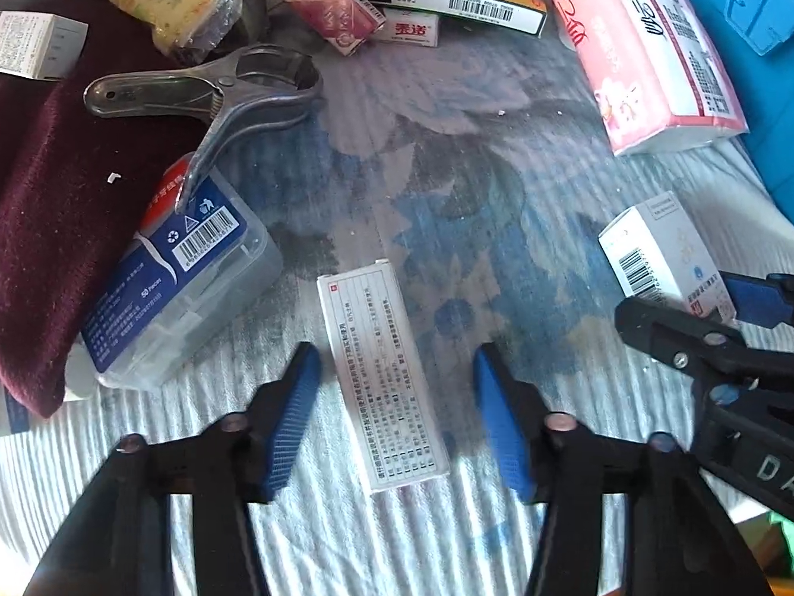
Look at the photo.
Question: How wide must the gripper open to fit around the white box near (390, 411)? No need to be exact. Tell me briefly.
Answer: Something like 1 in.

Question: Estimate how far from the lens the pink tissue pack is. No need to be exact. Tell me briefly.
Answer: About 4 in from the camera.

